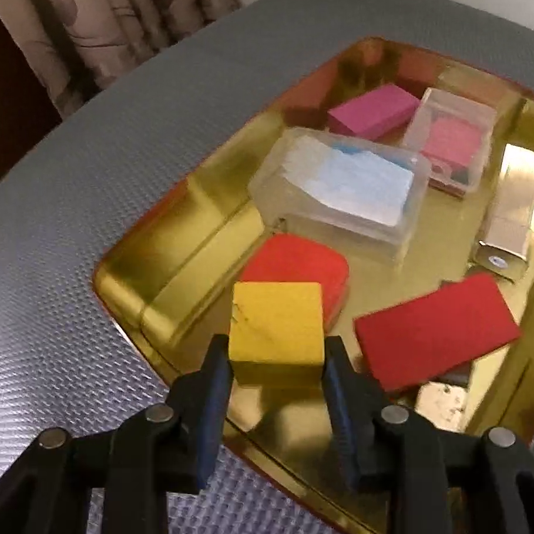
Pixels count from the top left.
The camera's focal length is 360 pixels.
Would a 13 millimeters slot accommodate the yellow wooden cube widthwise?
no
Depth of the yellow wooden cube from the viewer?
approximately 111 millimeters
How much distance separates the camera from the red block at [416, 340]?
approximately 139 millimeters
